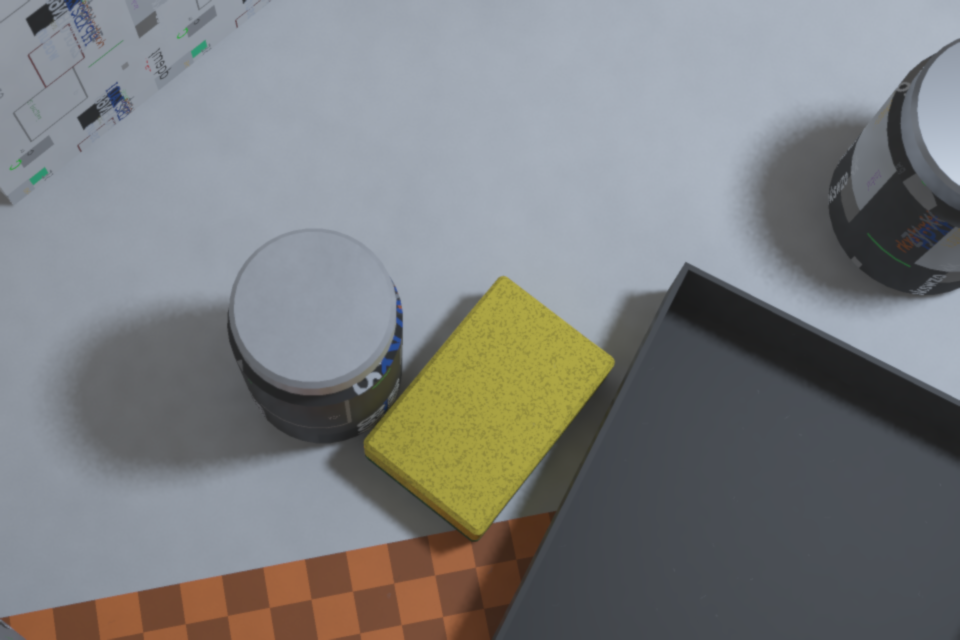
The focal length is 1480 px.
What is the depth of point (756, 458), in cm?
61.5
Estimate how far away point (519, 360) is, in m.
0.596
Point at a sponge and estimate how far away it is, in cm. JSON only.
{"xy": [487, 408], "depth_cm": 59.0}
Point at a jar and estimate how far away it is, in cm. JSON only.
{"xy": [317, 334], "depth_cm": 52.1}
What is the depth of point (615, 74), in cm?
66.2
